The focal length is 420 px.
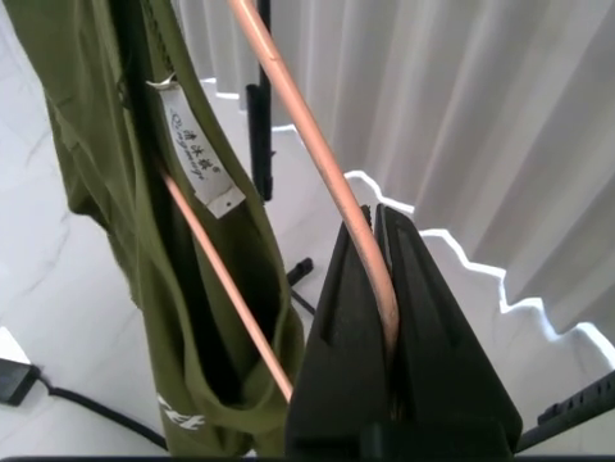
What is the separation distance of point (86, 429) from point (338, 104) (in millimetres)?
1223

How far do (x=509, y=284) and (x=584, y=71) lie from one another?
72.0 centimetres

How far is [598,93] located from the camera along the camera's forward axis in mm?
883

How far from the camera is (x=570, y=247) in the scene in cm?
111.4

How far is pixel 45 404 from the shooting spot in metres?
1.094

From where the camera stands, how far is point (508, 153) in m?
1.126

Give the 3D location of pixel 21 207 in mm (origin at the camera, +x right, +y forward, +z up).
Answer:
(-992, 1503, 82)

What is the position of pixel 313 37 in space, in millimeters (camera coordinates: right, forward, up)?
(23, 1460, 681)

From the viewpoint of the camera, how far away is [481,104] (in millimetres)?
1115

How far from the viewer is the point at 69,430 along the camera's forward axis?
3.475 ft

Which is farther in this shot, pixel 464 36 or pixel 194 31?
pixel 194 31

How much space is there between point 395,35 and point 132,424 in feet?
4.213

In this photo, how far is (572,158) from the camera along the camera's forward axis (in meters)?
1.005

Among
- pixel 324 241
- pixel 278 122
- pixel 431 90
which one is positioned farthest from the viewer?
pixel 278 122

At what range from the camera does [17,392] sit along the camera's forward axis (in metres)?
1.079

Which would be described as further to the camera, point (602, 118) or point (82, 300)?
point (82, 300)

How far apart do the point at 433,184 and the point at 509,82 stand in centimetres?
41.1

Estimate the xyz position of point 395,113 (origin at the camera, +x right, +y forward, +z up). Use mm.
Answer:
(294, 1360, 390)

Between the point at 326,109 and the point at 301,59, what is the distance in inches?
8.04

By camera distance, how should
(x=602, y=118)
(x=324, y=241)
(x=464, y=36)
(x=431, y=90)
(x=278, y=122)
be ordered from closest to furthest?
1. (x=602, y=118)
2. (x=464, y=36)
3. (x=431, y=90)
4. (x=324, y=241)
5. (x=278, y=122)

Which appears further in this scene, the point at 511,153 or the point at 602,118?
the point at 511,153

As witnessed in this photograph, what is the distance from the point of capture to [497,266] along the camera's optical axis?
1.380 m

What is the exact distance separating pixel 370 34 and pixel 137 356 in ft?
3.843
